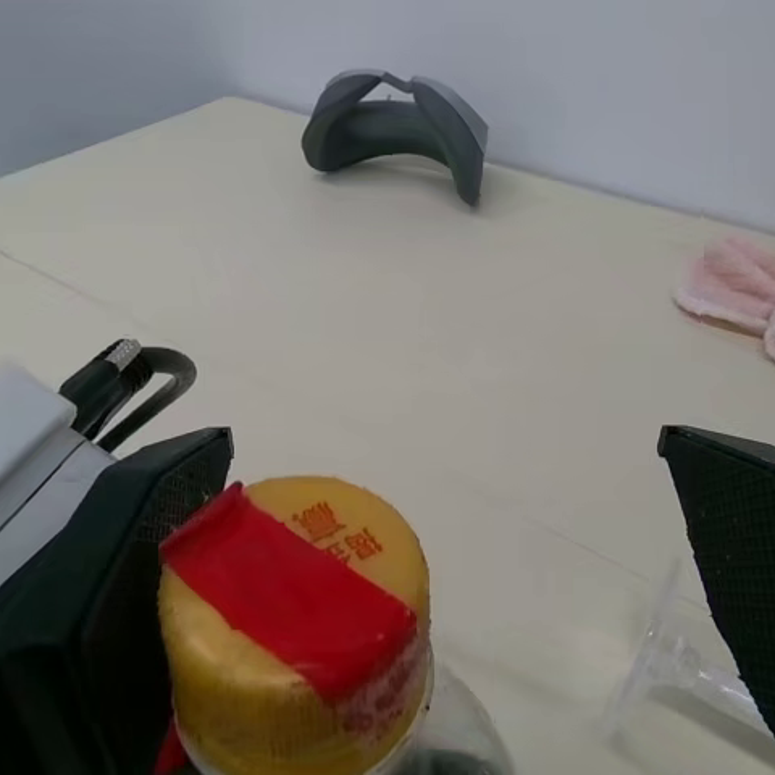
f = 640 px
How far is the red strip at <328, 622> from where the picture was taken (cm)? Digits only.
6.2

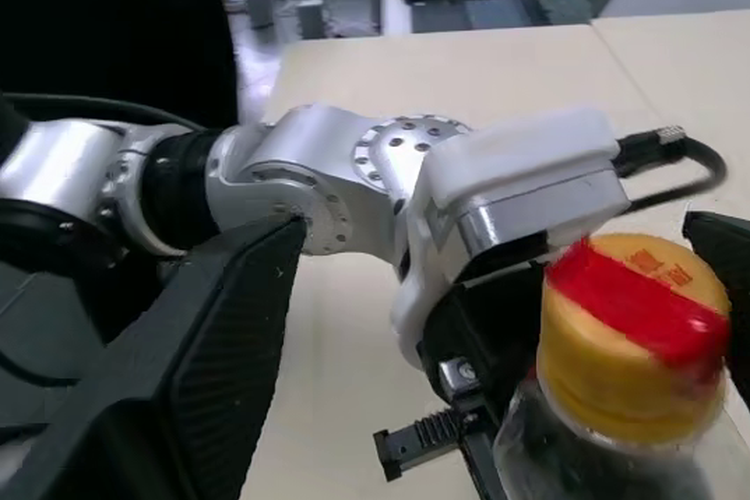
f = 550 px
How far is the bottle from where the picture was taken (cm)? Digits only.
8.5

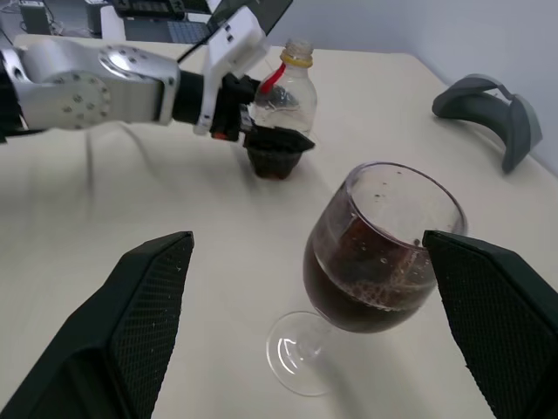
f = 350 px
How far is the bottle from where the picture was taken (cm)? Digits only.
33.4

